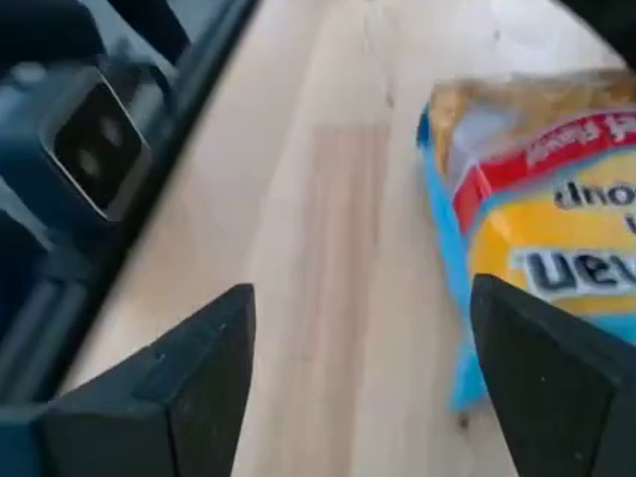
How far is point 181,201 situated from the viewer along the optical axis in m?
0.203

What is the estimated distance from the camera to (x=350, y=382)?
137 mm

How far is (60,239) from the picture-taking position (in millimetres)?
184

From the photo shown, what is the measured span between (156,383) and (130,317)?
10.9 cm

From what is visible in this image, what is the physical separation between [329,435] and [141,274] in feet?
0.302

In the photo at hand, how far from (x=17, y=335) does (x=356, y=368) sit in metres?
0.116

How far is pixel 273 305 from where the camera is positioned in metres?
0.159

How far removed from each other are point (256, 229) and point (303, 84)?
0.330ft

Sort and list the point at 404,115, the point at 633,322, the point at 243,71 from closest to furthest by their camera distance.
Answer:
1. the point at 633,322
2. the point at 404,115
3. the point at 243,71

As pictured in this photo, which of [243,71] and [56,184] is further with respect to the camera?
[243,71]

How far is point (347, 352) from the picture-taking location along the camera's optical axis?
5.65 inches

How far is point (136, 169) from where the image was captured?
0.648 ft

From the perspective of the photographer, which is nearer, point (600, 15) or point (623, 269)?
point (623, 269)

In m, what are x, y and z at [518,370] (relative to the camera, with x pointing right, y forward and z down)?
(0.035, 0.085, 0.023)

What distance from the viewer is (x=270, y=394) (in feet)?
0.454

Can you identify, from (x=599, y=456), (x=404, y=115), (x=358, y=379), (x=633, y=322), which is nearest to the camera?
(x=599, y=456)

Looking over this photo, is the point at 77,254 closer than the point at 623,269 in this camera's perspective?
No

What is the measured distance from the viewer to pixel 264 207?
0.629ft

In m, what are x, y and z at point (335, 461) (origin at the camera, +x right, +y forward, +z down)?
(0.004, 0.124, 0.056)

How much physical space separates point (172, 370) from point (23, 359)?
0.394 feet

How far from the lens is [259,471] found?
0.125 meters

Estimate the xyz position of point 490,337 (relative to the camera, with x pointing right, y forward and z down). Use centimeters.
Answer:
(3.4, 9.6, 1.9)

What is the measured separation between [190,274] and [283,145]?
7.6 centimetres
